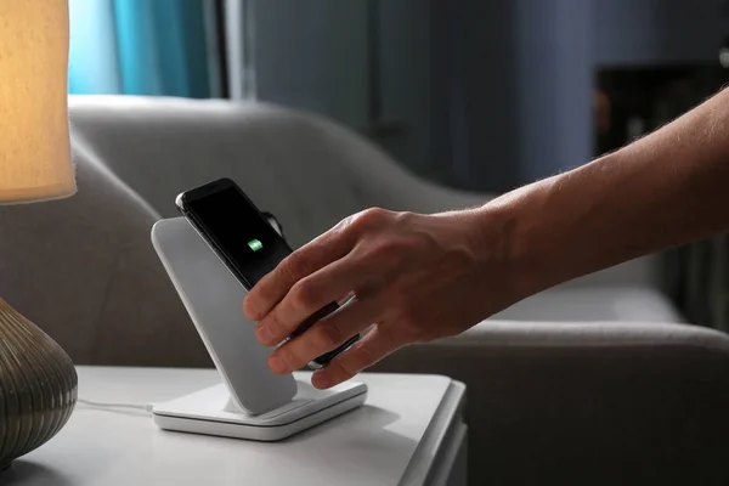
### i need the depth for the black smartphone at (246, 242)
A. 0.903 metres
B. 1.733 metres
A

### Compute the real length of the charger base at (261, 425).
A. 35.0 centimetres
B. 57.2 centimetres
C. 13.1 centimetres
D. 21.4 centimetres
C

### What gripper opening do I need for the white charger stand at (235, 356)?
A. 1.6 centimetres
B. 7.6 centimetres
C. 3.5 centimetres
B

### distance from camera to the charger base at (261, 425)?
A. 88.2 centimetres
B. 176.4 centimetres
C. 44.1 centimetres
A

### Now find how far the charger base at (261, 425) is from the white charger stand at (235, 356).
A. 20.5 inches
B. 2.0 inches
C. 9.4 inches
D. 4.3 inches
B

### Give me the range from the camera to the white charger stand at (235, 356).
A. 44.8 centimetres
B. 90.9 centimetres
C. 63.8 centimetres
B

